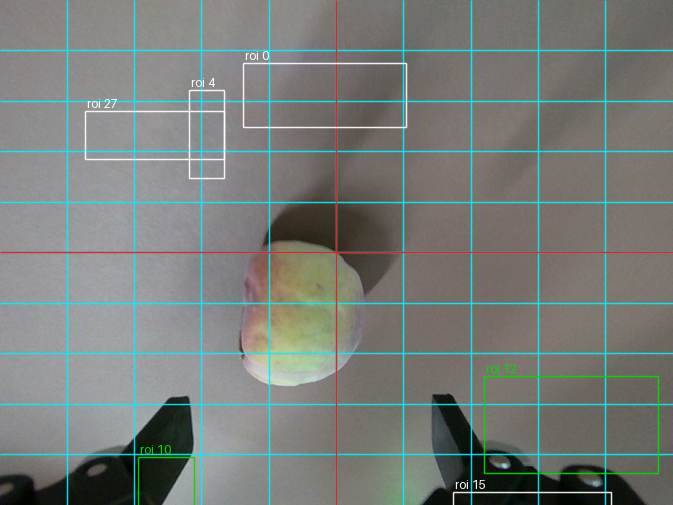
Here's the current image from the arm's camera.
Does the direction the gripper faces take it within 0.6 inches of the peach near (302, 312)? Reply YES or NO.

NO

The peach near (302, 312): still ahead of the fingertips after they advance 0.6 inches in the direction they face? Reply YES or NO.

YES

